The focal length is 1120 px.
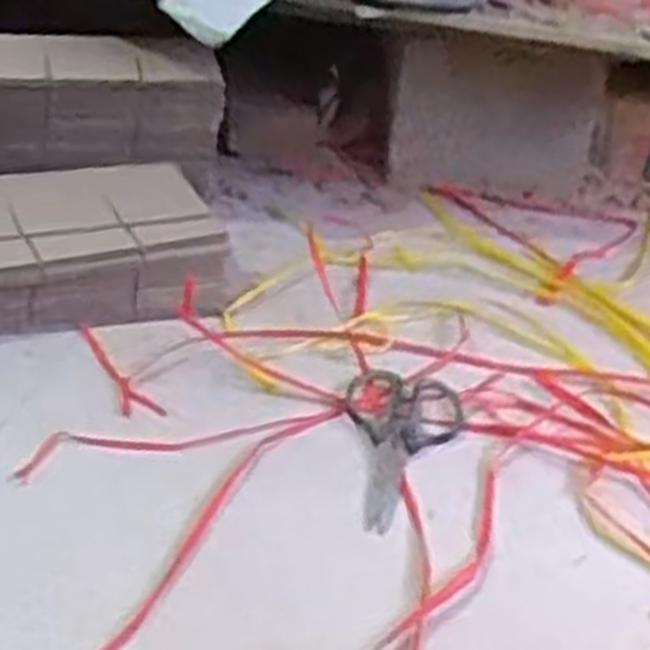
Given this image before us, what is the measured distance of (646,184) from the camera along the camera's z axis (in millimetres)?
1272

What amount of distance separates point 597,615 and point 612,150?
2.177ft

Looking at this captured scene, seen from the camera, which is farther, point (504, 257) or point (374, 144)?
point (374, 144)

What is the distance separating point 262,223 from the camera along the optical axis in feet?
3.75

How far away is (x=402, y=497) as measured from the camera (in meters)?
0.81

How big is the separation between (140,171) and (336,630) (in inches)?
22.92

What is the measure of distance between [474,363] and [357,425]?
0.15 metres

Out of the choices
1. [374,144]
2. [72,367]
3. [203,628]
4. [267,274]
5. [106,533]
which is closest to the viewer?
[203,628]

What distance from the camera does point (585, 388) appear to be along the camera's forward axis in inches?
37.39

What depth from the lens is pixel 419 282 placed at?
1.08 meters

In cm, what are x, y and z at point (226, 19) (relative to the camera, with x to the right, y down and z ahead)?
(-9.3, -28.7, 104.6)

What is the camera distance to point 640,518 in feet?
2.68

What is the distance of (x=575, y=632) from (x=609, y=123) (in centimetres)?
68.6

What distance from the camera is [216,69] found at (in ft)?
3.61

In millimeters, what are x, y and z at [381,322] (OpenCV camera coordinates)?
(50, -3, 997)

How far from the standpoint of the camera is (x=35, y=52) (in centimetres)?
114.9

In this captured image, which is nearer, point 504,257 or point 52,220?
point 52,220

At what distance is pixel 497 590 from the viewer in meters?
0.74

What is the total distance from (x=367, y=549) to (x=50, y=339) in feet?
1.12

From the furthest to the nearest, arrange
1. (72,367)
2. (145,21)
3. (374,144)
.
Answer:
(374,144) > (145,21) > (72,367)

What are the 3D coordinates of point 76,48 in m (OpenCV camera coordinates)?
(-0.263, -0.293, 1.173)

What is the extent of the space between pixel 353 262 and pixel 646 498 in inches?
15.33

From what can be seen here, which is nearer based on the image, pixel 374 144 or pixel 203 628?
pixel 203 628
